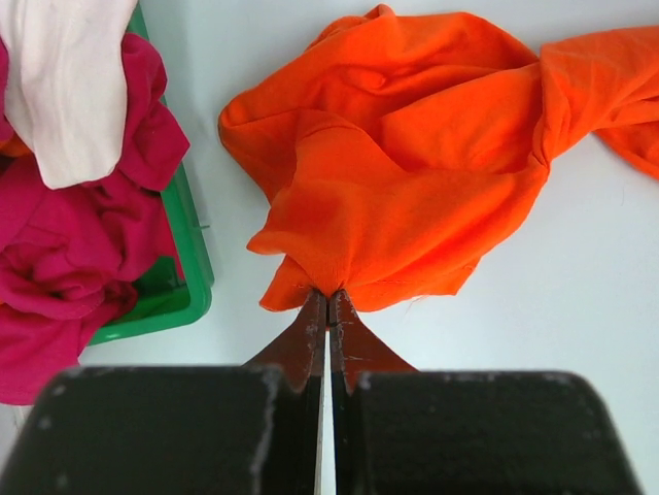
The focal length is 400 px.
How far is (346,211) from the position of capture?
177 mm

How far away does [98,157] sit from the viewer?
0.205 m

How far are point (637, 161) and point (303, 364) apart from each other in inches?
13.15

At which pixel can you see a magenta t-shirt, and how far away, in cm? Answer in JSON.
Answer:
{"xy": [62, 257], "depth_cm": 24.9}

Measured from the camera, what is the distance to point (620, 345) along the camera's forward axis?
323 mm

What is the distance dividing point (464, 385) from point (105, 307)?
12.08 inches

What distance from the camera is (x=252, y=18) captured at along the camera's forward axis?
0.309 metres

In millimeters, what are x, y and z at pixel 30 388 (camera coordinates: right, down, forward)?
(-215, 98, 283)

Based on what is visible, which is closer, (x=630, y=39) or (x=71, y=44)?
(x=71, y=44)

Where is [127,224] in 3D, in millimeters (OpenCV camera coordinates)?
(-137, -18, 267)

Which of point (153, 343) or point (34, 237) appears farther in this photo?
point (153, 343)

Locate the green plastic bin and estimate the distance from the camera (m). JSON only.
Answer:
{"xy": [191, 278], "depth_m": 0.272}

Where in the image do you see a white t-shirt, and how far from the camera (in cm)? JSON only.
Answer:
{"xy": [72, 83], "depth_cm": 19.3}

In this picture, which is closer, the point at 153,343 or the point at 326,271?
the point at 326,271

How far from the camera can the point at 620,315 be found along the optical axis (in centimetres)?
32.0

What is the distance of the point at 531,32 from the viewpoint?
11.75 inches

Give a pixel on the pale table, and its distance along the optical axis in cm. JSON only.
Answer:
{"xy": [577, 309], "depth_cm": 32.1}

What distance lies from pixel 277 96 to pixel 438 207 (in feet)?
0.496

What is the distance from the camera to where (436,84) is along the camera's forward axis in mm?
283

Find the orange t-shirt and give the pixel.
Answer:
(412, 174)

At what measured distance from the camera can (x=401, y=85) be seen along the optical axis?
0.925 ft

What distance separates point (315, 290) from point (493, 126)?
0.179 metres
